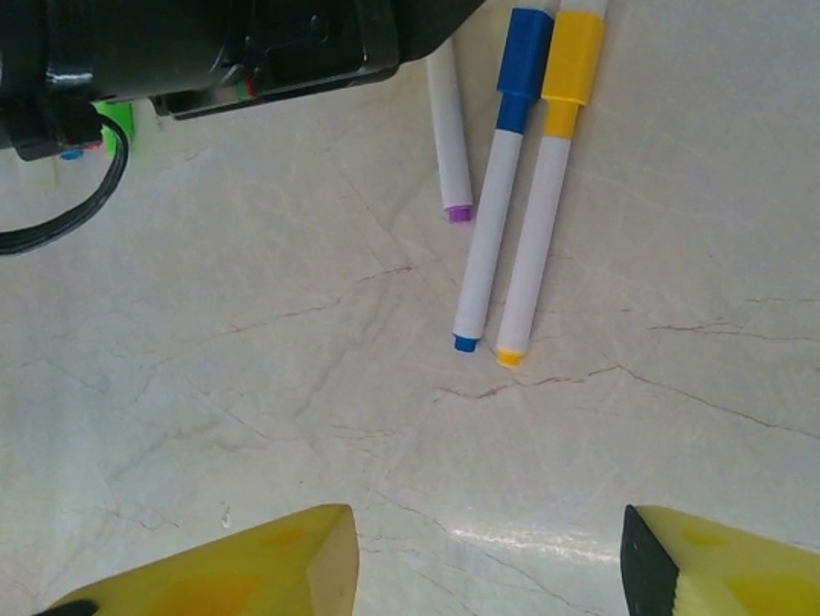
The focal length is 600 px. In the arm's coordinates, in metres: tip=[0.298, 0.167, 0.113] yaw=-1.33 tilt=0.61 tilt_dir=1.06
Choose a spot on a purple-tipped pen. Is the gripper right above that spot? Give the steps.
Purple-tipped pen: pixel (448, 133)
Spot straight below the gripper: (640, 406)
Error right in the picture ≈ -0.060 m
Error up in the picture ≈ 0.087 m
Picture right, in the arm's axes = (cos(yaw), sin(yaw)) = (cos(-1.33), sin(-1.33)) = (0.238, -0.971)
Picture up, in the arm's axes = (-sin(yaw), cos(yaw)) = (0.971, 0.238)
Move = error right · picture right + error up · picture up = -0.060 · (0.238, -0.971) + 0.087 · (0.971, 0.238) = (0.070, 0.079) m
New position = tip + move = (0.298, 0.167) + (0.070, 0.079) = (0.368, 0.246) m
Length of the move = √(0.070² + 0.079²) = 0.106 m
Lined up (within 0.02 m)? 0.106 ≥ 0.02, so no
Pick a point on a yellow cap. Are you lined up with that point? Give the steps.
Yellow cap: pixel (573, 49)
Spot straight below the gripper: (640, 406)
Error right in the picture ≈ -0.015 m
Error up in the picture ≈ 0.105 m
Picture right, in the arm's axes = (cos(yaw), sin(yaw)) = (cos(-1.33), sin(-1.33)) = (0.238, -0.971)
Picture up, in the arm's axes = (-sin(yaw), cos(yaw)) = (0.971, 0.238)
Move = error right · picture right + error up · picture up = -0.015 · (0.238, -0.971) + 0.105 · (0.971, 0.238) = (0.098, 0.040) m
New position = tip + move = (0.298, 0.167) + (0.098, 0.040) = (0.396, 0.207) m
Length of the move = √(0.098² + 0.040²) = 0.106 m
Lined up (within 0.02 m)? 0.106 ≥ 0.02, so no
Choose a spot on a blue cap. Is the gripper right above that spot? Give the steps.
Blue cap: pixel (526, 46)
Spot straight below the gripper: (640, 406)
Error right in the picture ≈ -0.029 m
Error up in the picture ≈ 0.107 m
Picture right, in the arm's axes = (cos(yaw), sin(yaw)) = (cos(-1.33), sin(-1.33)) = (0.238, -0.971)
Picture up, in the arm's axes = (-sin(yaw), cos(yaw)) = (0.971, 0.238)
Move = error right · picture right + error up · picture up = -0.029 · (0.238, -0.971) + 0.107 · (0.971, 0.238) = (0.097, 0.054) m
New position = tip + move = (0.298, 0.167) + (0.097, 0.054) = (0.395, 0.221) m
Length of the move = √(0.097² + 0.054²) = 0.111 m
Lined up (within 0.02 m)? 0.111 ≥ 0.02, so no
